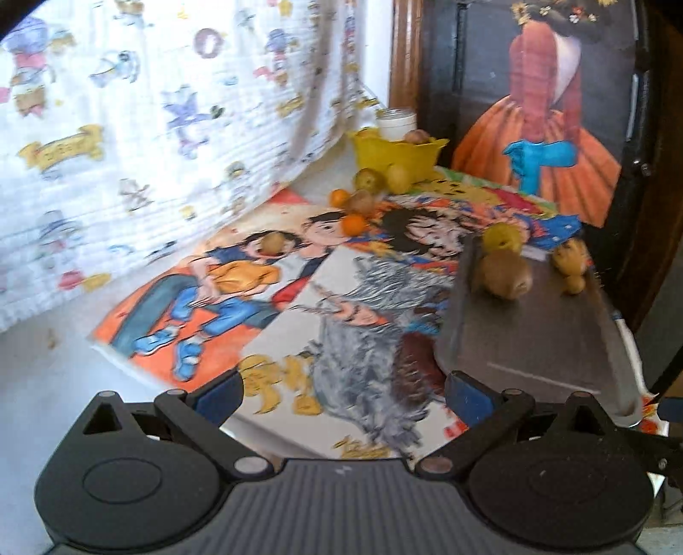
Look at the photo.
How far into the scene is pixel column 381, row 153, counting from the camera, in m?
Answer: approx. 0.560 m
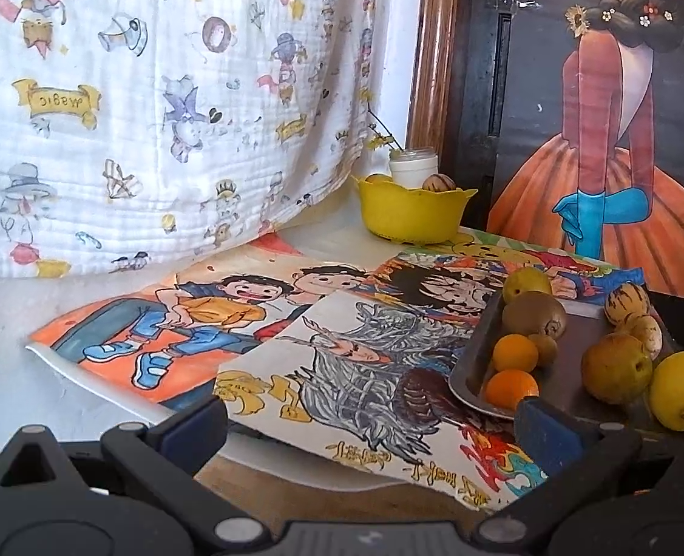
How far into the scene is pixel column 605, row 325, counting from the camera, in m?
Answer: approx. 0.430 m
